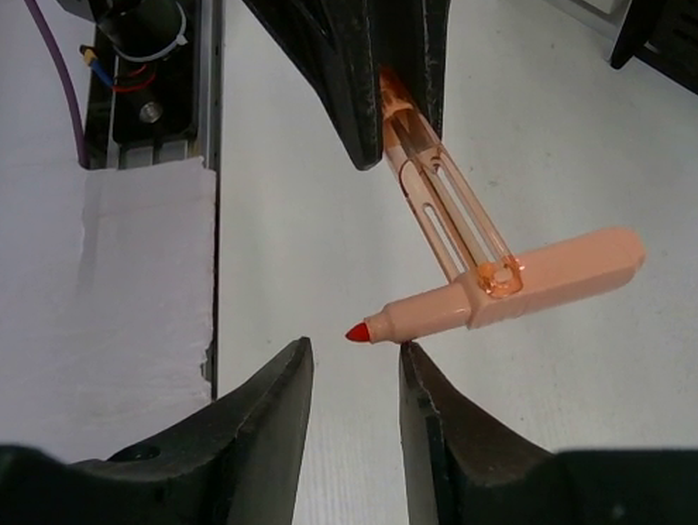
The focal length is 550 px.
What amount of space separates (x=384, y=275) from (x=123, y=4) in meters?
0.279

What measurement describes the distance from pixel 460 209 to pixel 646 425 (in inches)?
9.85

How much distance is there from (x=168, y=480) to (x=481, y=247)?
4.20 inches

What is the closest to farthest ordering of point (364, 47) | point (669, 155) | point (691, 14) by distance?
1. point (364, 47)
2. point (691, 14)
3. point (669, 155)

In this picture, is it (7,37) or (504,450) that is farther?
(7,37)

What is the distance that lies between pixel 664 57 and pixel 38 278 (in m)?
0.494

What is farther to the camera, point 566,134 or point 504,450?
point 566,134

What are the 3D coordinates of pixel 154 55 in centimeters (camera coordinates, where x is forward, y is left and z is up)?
(46.8, 15.9, 16.9)

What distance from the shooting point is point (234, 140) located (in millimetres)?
447

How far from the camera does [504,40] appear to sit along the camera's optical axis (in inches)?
17.08

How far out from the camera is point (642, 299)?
342mm

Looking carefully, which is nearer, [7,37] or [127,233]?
[127,233]

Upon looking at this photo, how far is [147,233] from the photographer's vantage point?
1.415 feet

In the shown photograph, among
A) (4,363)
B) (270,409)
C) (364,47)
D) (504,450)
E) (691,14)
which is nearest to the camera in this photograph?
(504,450)

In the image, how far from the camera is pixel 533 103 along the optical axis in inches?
16.08

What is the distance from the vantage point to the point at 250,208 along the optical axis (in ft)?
1.384

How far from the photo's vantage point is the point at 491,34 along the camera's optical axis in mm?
438

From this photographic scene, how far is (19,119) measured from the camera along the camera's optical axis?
0.505 metres

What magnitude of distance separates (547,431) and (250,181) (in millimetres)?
277

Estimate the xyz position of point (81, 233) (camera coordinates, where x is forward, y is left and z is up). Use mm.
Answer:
(447, 211, 22)

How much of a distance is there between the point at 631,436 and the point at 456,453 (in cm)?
29.7

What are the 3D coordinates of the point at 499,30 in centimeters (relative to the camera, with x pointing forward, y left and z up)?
(43.8, -11.9, 18.3)

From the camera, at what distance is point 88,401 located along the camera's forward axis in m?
0.393
